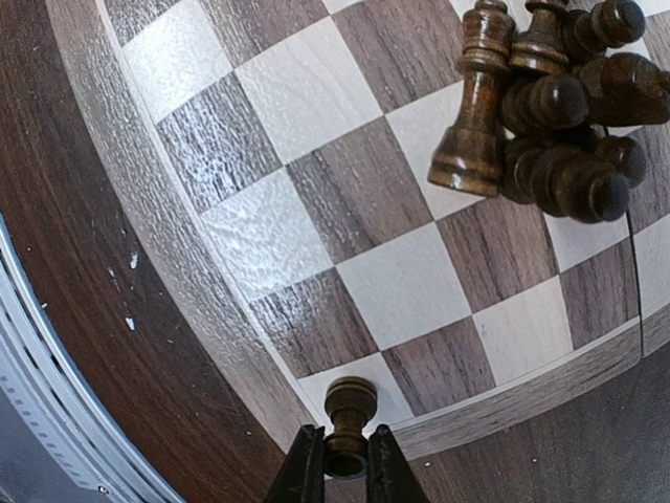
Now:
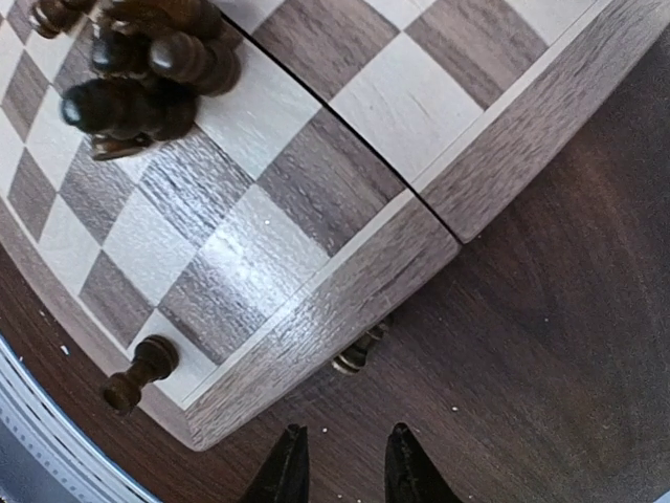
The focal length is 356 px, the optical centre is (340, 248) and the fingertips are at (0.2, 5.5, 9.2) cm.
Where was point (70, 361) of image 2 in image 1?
[133, 337]
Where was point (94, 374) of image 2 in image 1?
[168, 362]
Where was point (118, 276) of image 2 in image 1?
[342, 303]
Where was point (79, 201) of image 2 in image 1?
[323, 197]
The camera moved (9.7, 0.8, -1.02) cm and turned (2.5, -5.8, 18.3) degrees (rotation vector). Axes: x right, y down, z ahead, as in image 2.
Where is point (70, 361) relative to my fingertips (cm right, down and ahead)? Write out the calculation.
In image 1: (133, 337)
Lens distortion: too large to triangulate
Depth by eye ≈ 16.3 cm
Right of the camera ≈ -16.1 cm
Down from the camera ≈ 6.7 cm
Offset = (right, down, depth) − fingertips = (-16.1, 6.7, 16.3) − (0.2, 5.5, 9.2) = (-16.3, 1.2, 7.1) cm
Between the fingers? no
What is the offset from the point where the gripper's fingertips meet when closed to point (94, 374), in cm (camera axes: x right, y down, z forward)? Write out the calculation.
In image 1: (168, 362)
Lens distortion: too large to triangulate
Depth by eye ≈ 16.3 cm
Right of the camera ≈ -14.2 cm
Down from the camera ≈ 7.3 cm
Offset = (right, down, depth) − fingertips = (-14.2, 7.3, 16.3) − (0.2, 5.5, 9.2) = (-14.4, 1.8, 7.1) cm
Between the fingers? no
